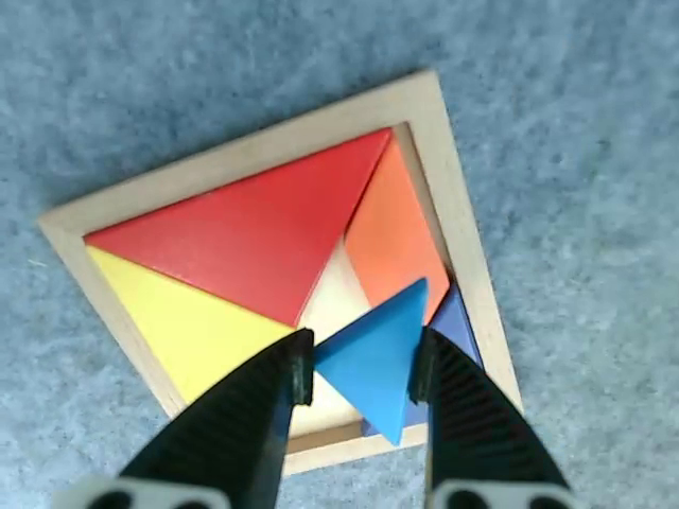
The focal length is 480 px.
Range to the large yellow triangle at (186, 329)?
15.5 cm
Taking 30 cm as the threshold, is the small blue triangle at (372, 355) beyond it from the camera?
No
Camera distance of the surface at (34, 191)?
14.6 cm
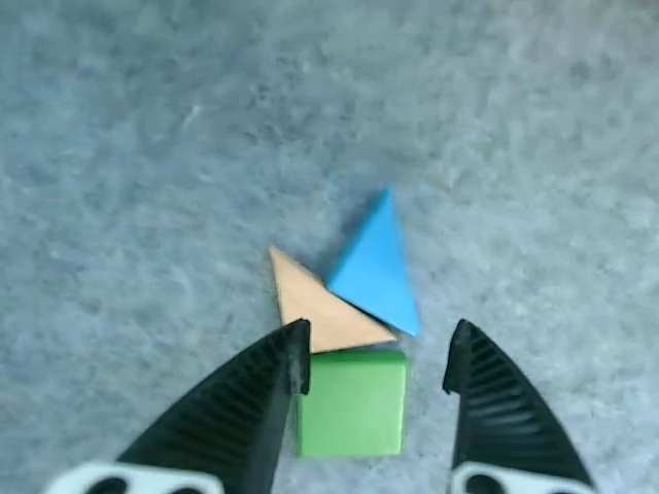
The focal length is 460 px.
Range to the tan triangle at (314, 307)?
14.2 cm
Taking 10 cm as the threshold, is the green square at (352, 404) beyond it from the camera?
Yes
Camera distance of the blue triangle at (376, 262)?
13.9 cm
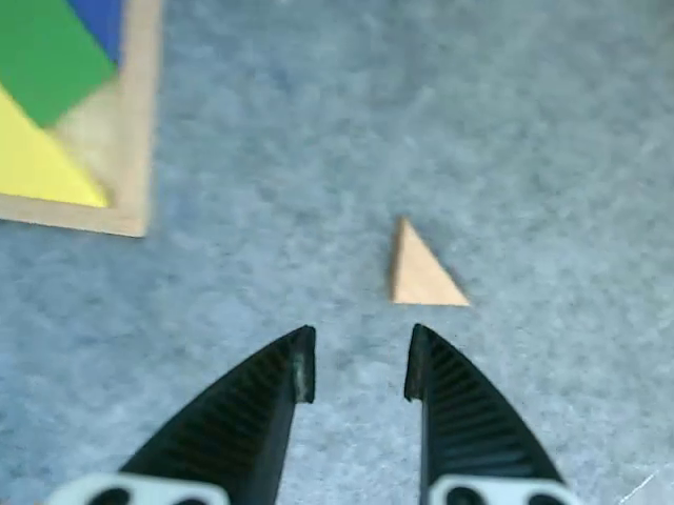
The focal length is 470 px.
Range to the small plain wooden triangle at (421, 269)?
19.0 cm
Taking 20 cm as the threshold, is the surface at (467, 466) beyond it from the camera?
No
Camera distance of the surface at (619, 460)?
23.9 cm
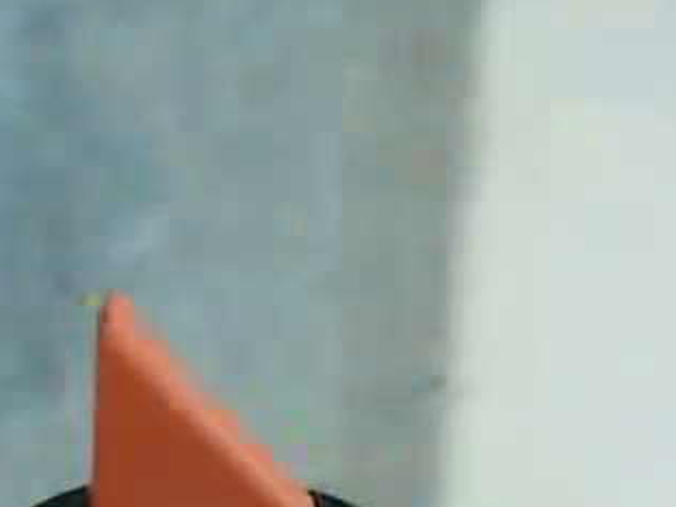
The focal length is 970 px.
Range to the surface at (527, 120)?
37.5 cm
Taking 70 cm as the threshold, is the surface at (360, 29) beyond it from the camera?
No
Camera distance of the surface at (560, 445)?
35.9 cm
